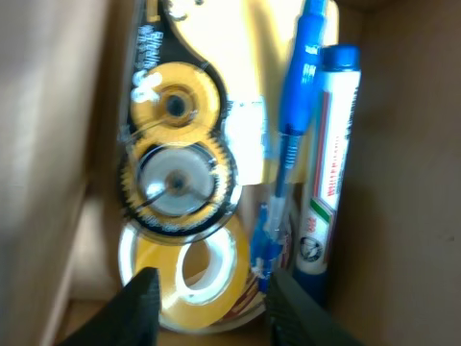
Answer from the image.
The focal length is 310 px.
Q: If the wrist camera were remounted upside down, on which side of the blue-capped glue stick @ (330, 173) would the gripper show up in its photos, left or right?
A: Right.
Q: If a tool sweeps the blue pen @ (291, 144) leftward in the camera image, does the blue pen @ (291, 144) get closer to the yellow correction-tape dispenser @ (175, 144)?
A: Yes.
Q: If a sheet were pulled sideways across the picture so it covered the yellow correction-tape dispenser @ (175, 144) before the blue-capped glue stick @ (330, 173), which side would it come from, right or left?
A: Left.
